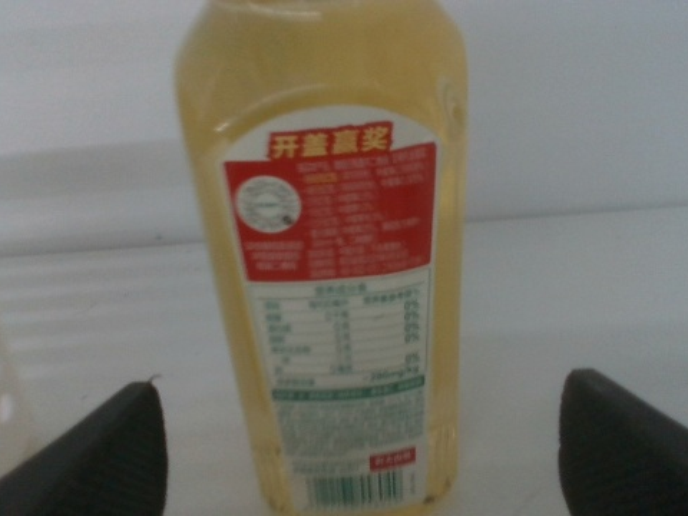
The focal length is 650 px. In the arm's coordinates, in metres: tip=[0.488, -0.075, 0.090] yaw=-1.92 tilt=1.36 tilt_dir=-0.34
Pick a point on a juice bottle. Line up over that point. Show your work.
Juice bottle: pixel (327, 258)
Going straight down, the gripper lands: below the image
Error right in the image ≈ -0.007 m
Error up in the image ≈ 0.030 m
Image right, in the arm's axes = (cos(yaw), sin(yaw)) = (cos(-1.92), sin(-1.92)) = (-0.342, -0.940)
Image up, in the arm's axes = (-sin(yaw), cos(yaw)) = (0.940, -0.342)
Move = error right × image right + error up × image up = -0.007 × (-0.342, -0.940) + 0.030 × (0.940, -0.342) = (0.031, -0.004) m
New position = tip + move = (0.488, -0.075) + (0.031, -0.004) = (0.519, -0.079) m
Distance to move = √(0.031² + (-0.004)²) = 0.031 m
Lined up already (within 0.02 m)? 0.031 ≥ 0.02, so no
